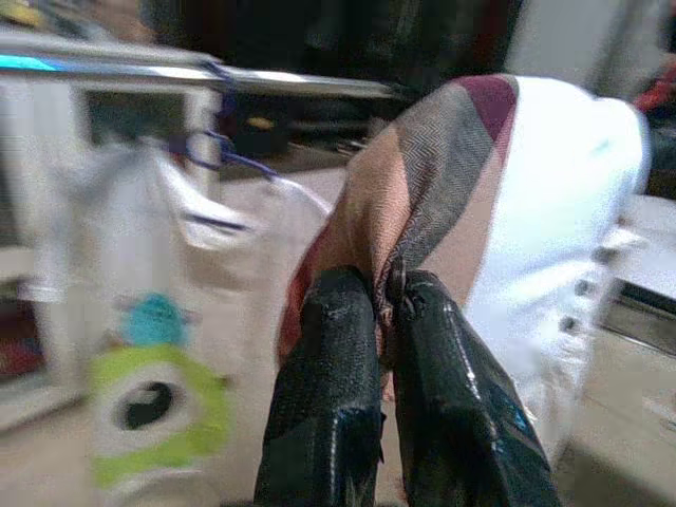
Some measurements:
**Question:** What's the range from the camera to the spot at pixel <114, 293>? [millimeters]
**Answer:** 562 millimeters

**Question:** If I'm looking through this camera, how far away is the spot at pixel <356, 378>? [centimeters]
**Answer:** 6.3 centimeters

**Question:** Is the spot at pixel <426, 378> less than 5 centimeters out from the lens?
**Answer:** Nope

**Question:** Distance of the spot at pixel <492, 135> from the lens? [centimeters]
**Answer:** 12.8 centimeters

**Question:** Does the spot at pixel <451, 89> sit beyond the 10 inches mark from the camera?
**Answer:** Nope

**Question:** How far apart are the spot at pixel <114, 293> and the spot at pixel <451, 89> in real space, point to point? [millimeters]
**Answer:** 554 millimeters

